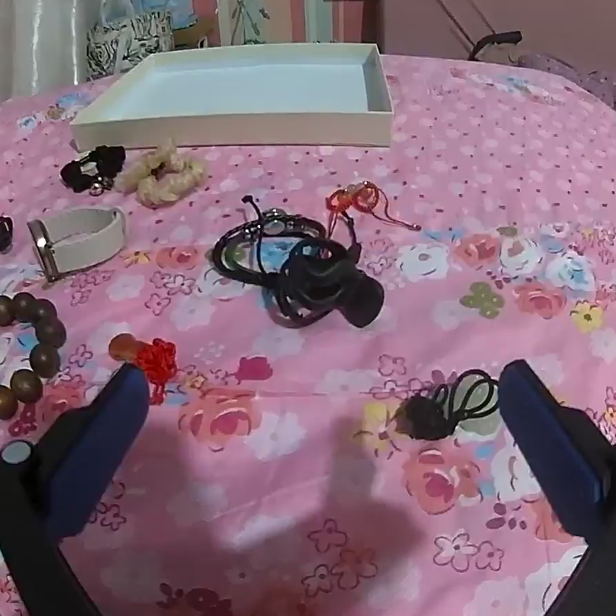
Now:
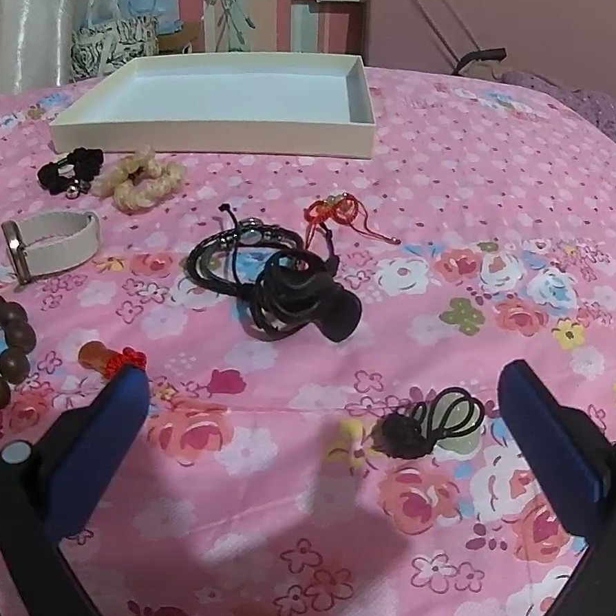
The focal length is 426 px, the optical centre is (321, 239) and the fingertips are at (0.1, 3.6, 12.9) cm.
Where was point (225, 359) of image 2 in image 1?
[253, 347]
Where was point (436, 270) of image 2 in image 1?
[456, 255]
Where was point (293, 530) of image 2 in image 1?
[320, 511]
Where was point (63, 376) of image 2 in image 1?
[94, 369]
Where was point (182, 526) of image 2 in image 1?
[212, 509]
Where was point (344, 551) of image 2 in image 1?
[369, 531]
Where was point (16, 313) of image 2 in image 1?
[46, 309]
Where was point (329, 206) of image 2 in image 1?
[350, 194]
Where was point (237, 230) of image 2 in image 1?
[261, 221]
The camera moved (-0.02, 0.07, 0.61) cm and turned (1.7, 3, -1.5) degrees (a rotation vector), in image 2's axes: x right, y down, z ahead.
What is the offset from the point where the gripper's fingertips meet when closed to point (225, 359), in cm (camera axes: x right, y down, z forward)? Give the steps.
Match in image 1: (253, 347)
Lens distortion: small
Corrected for the turn = (253, 347) rotated by (-1.7, -3, 1.5) degrees = (226, 360)
Parallax in x = 226 - 225 = 1 px, too small to triangulate
Depth by eye ≈ 20.5 cm
Right of the camera ≈ -4.8 cm
Down from the camera ≈ 6.1 cm
Offset = (right, down, depth) - fingertips = (-4.8, 6.1, 20.5) - (0.1, 3.6, 12.9) = (-4.9, 2.5, 7.6) cm
Between the fingers? no
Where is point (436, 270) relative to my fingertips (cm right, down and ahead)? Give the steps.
Match in image 1: (456, 255)
Lens distortion: small
Corrected for the turn = (456, 255) rotated by (-1.7, -3, 1.5) degrees = (431, 271)
Parallax in x = 431 - 436 = -5 px, too small to triangulate
Depth by eye ≈ 26.5 cm
Right of the camera ≈ 7.4 cm
Down from the camera ≈ 2.0 cm
Offset = (right, down, depth) - fingertips = (7.4, 2.0, 26.5) - (0.1, 3.6, 12.9) = (7.3, -1.6, 13.6) cm
Between the fingers? no
